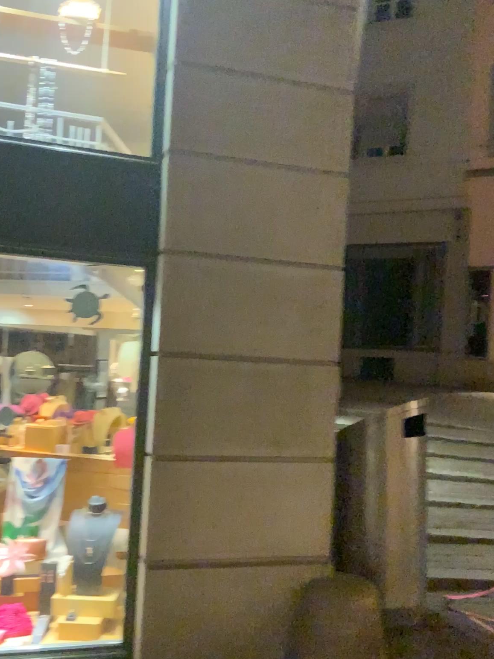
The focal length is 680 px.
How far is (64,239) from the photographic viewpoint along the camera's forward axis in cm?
316

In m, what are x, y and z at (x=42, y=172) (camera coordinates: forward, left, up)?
(3.13, 0.94, 0.72)

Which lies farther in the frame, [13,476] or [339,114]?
[13,476]

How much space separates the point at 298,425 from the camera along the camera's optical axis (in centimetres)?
329

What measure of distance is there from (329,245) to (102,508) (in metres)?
1.76

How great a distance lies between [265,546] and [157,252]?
1481 millimetres

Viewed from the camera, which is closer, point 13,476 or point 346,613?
point 346,613

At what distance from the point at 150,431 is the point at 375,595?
4.90 ft

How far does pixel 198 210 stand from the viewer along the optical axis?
126 inches

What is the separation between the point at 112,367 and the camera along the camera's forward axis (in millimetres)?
3293

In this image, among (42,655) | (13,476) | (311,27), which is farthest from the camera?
(13,476)

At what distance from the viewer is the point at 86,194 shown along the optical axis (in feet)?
10.5

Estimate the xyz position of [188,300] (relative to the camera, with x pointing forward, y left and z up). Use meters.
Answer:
(3.16, 0.27, 0.14)

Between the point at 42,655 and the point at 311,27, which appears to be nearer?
the point at 42,655

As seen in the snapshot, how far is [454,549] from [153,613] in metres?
2.29

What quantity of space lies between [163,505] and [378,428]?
120 centimetres

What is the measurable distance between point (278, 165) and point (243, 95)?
1.21 ft

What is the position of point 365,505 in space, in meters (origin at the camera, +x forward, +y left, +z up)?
(3.54, -0.62, -0.92)

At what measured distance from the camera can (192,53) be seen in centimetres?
320

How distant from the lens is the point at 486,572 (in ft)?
13.7

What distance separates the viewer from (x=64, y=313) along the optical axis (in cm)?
321

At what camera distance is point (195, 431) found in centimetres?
315

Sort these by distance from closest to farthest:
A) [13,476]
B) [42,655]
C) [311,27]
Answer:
[42,655]
[311,27]
[13,476]
